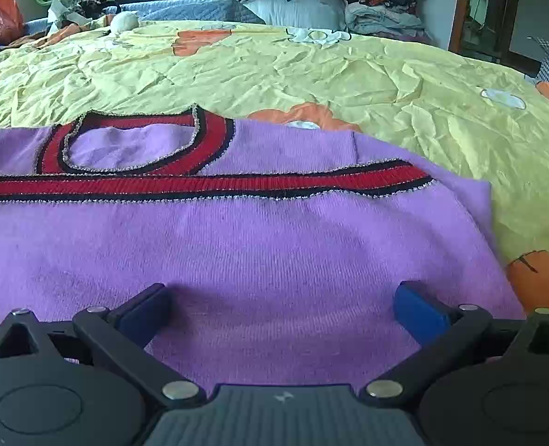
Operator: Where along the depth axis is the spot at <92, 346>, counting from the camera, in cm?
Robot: 7.2
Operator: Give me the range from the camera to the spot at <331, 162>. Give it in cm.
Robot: 22.1
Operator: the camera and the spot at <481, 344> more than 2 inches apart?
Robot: Yes
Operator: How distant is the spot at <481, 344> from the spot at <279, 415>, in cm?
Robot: 5.9
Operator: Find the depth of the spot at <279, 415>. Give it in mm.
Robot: 52
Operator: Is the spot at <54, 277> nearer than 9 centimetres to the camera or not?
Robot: No
